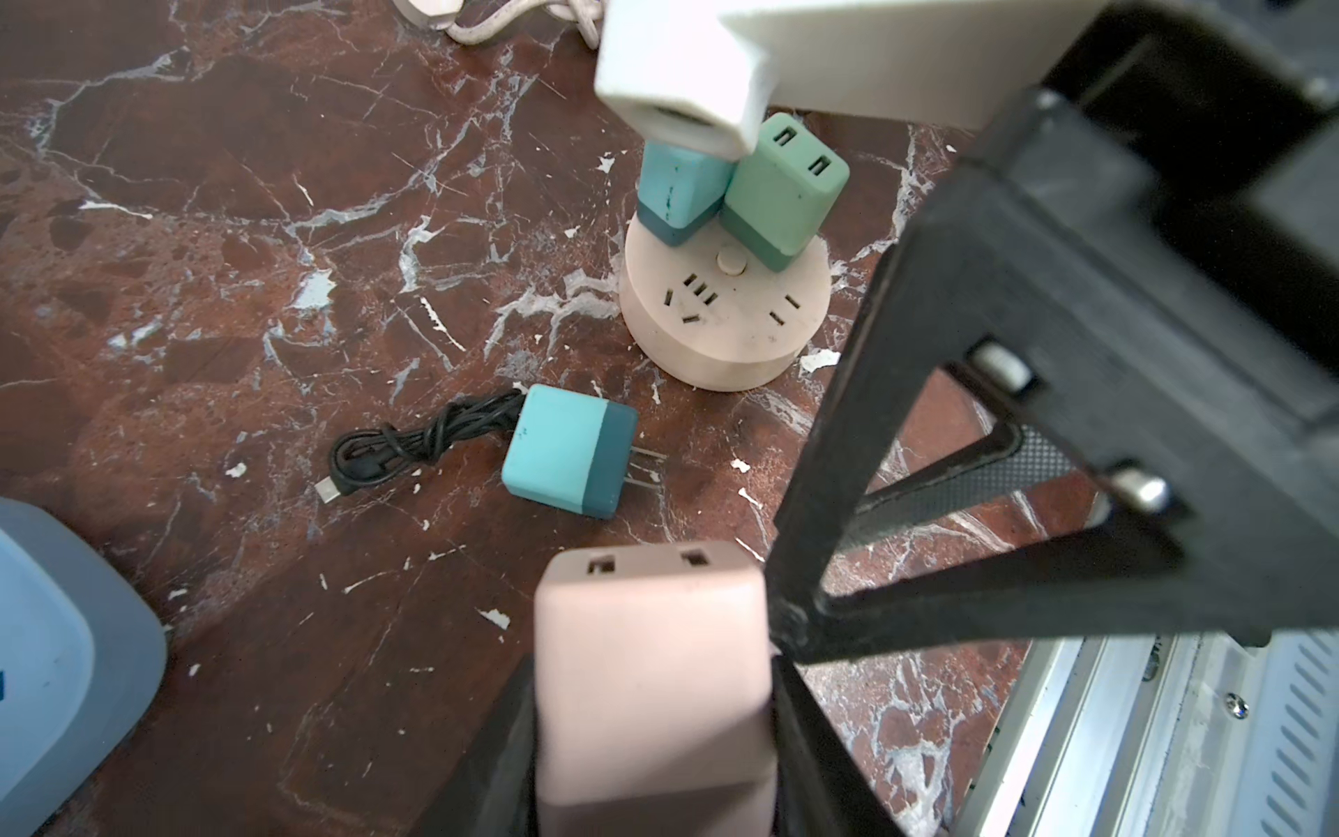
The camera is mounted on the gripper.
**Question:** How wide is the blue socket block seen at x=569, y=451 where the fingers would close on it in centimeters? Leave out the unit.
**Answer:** 4.4

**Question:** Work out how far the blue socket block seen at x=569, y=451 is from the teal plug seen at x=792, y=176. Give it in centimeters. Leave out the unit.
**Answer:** 13.3

